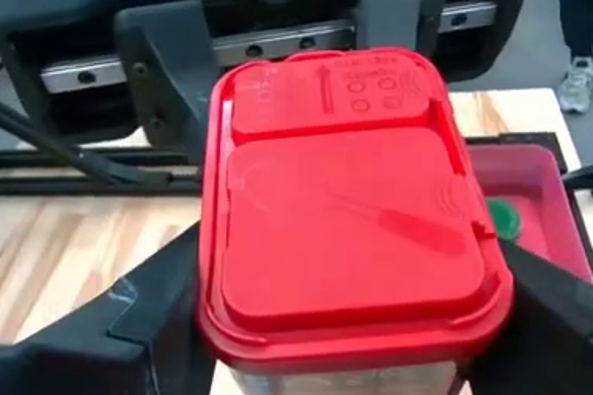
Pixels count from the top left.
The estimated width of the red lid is 4.4 cm.
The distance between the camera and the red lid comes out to 7.1 cm.
